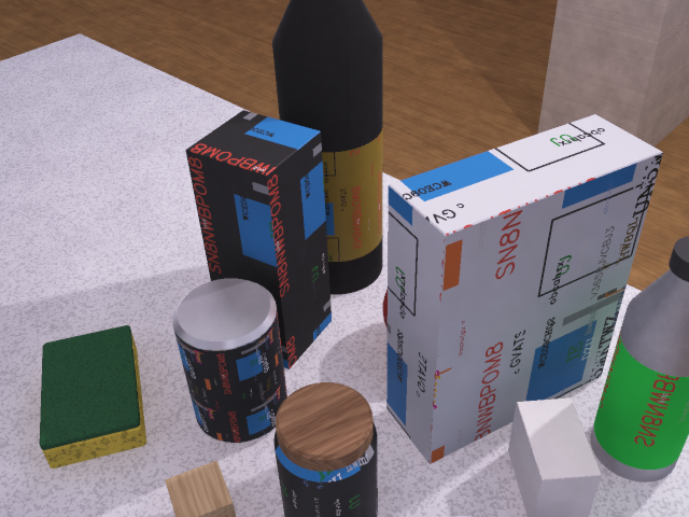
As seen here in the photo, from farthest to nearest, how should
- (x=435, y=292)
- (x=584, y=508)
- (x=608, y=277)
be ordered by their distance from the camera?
1. (x=608, y=277)
2. (x=584, y=508)
3. (x=435, y=292)

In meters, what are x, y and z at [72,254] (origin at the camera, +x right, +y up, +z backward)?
(-0.280, 0.004, -0.757)

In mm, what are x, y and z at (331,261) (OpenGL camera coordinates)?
(-12, -2, -670)

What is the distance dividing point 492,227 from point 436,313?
6.5cm

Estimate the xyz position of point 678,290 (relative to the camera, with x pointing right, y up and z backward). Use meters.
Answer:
(0.201, -0.019, -0.441)

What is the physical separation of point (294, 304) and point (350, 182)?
0.114 metres

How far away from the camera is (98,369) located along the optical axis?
590 mm

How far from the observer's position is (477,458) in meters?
0.548

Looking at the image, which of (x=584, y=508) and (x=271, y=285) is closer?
(x=584, y=508)

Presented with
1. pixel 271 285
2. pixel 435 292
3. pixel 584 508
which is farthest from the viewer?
pixel 271 285

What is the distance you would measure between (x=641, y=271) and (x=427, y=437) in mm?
1444

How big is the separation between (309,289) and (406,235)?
174 millimetres

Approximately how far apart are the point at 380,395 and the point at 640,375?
0.207 meters

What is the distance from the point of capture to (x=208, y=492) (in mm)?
490

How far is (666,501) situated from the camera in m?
0.515

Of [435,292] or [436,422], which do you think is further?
[436,422]

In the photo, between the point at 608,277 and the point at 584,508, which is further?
the point at 608,277

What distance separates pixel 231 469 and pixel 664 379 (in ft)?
1.013

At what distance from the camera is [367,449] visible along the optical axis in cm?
45.0

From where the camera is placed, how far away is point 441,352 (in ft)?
1.549

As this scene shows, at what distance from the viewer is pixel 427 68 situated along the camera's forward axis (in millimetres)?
2748

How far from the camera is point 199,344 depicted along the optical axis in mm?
499

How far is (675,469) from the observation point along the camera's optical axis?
21.08 inches
